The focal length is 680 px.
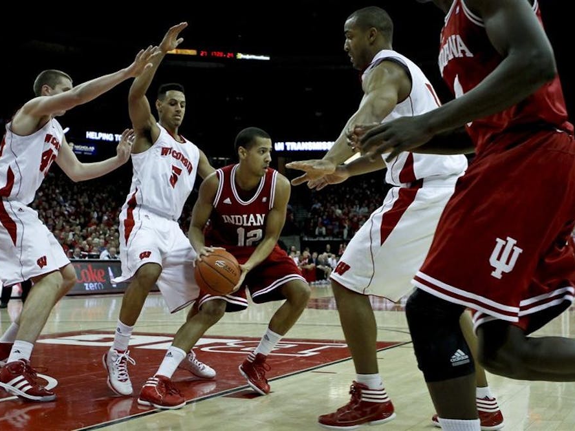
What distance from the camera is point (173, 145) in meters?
5.00

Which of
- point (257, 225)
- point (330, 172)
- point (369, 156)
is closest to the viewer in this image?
point (369, 156)

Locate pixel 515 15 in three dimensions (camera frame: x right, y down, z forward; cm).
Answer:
(64, -56, 192)

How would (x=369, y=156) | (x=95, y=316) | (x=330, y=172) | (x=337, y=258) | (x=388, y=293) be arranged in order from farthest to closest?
1. (x=337, y=258)
2. (x=95, y=316)
3. (x=388, y=293)
4. (x=330, y=172)
5. (x=369, y=156)

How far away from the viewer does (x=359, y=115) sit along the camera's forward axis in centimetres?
309

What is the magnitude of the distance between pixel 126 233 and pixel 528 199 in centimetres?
324

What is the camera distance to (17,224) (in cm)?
453

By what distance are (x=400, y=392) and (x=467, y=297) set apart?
237 cm

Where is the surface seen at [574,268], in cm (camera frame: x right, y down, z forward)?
(93, 17, 220)

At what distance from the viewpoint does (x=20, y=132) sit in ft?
14.9

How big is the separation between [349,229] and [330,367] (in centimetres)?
2288

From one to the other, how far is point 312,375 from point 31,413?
6.46ft

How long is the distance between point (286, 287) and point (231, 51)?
26.7 m

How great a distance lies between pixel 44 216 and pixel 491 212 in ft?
69.2

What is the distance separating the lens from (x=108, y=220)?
24.2 meters

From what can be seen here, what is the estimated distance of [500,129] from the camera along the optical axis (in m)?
2.25

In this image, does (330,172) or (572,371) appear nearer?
(572,371)

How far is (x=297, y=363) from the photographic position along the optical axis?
537 centimetres

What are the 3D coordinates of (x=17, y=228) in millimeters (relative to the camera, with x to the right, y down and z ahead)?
(-1799, 86, 4517)

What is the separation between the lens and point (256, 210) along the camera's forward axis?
4757mm

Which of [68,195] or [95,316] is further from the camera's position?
[68,195]

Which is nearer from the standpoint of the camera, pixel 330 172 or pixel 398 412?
pixel 330 172

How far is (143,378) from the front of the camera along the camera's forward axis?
4770mm
